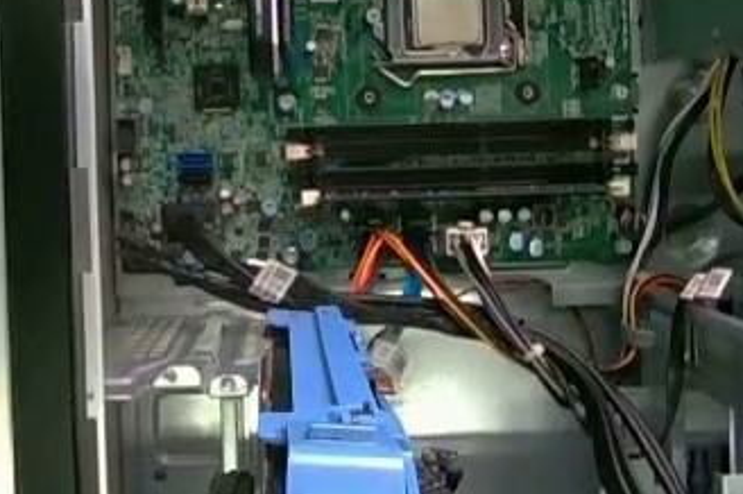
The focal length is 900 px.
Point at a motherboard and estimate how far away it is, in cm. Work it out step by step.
Pixel: (374, 23)
Edge pixels: (111, 17), (630, 5)
Size in the image = sqrt((630 - 111)^2 + (17 - 5)^2) = 519 px
Physical size ≈ 24.5 cm
Depth = focal length * physical size / size in the image = 900 * 24.5 / 519 = 42.5 cm
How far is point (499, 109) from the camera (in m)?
0.42
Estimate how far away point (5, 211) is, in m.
0.27
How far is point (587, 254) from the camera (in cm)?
42.3
